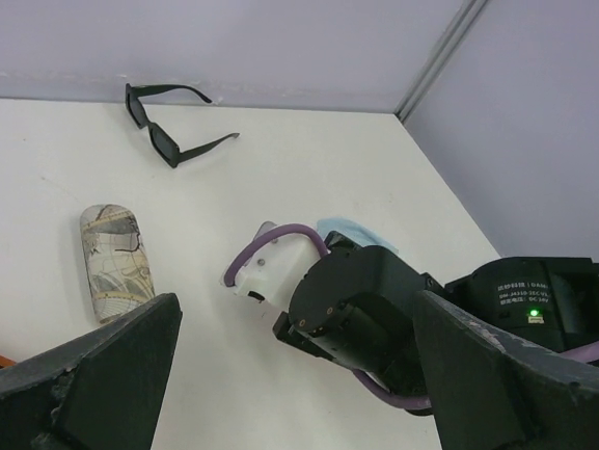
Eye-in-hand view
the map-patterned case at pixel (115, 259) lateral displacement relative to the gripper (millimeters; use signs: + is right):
-192
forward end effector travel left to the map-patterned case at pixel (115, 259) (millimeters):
185
